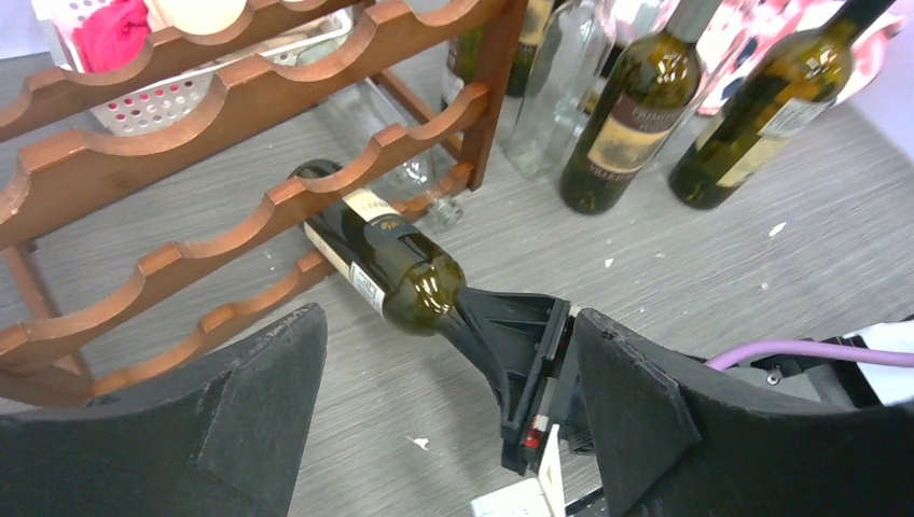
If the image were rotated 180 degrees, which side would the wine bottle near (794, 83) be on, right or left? Left.
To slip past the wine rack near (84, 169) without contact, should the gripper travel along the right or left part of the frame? Right.
